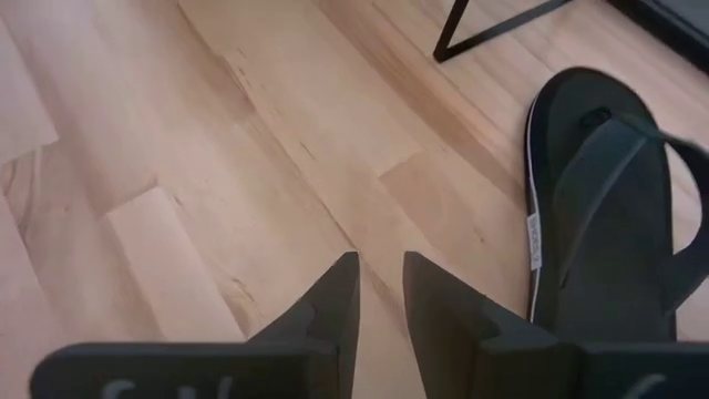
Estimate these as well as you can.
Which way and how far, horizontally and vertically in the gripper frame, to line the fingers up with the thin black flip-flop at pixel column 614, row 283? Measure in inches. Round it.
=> Go 6 in right and 3 in down.
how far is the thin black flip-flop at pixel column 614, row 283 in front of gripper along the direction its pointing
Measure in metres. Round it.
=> 0.10 m along the approach axis.
